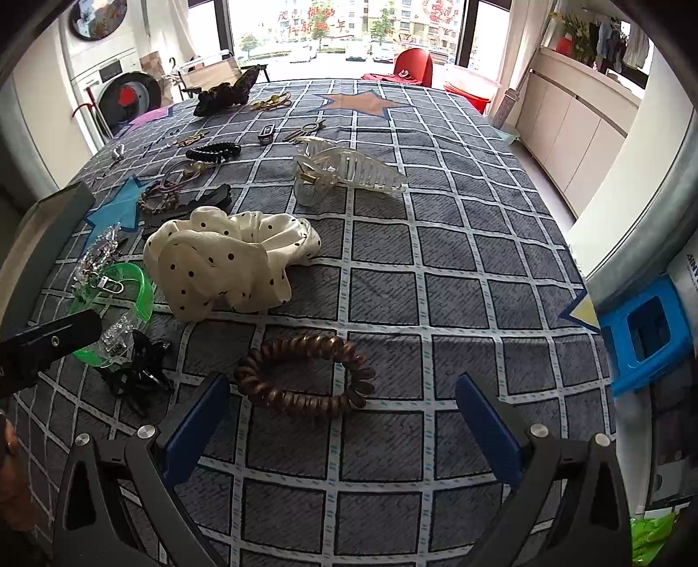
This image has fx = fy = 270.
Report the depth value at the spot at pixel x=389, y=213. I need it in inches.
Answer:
approx. 7.0 in
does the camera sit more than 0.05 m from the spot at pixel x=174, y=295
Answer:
yes
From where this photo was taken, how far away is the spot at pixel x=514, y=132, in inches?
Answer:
approx. 53.4 in
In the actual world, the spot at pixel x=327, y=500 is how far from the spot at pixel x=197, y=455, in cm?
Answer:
approx. 5.9 cm
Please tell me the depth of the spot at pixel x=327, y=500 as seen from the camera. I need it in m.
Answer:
approx. 0.093 m
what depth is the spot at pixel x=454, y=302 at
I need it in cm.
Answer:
approx. 14.3 cm
